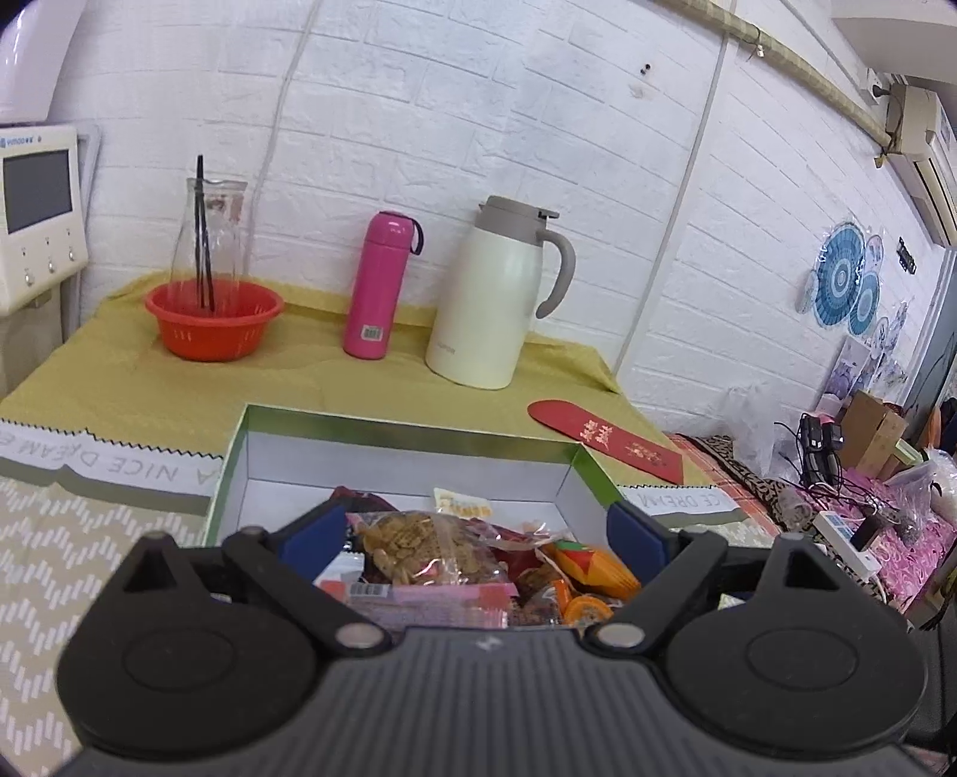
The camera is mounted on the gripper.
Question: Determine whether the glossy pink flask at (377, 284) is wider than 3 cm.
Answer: yes

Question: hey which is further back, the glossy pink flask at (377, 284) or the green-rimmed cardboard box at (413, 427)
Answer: The glossy pink flask, by depth.

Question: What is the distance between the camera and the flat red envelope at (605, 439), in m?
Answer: 0.576 m from the camera.

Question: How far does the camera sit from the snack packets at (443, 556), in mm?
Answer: 234 mm.

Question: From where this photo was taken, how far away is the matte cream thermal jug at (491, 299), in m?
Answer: Somewhere near 0.573 m.

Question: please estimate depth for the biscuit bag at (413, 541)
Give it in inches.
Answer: Roughly 9.4 in.

